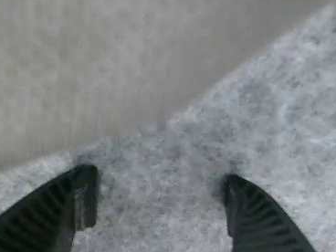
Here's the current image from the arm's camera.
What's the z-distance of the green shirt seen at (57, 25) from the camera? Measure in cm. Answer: about 9.3 centimeters
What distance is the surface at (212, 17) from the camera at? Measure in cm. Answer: about 9.6 centimeters
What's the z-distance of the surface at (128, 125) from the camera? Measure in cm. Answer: about 10.8 centimeters
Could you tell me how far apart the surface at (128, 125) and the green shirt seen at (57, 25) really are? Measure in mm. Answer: about 31 millimeters
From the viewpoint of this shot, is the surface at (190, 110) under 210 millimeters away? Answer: yes
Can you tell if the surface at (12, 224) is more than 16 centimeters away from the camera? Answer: no
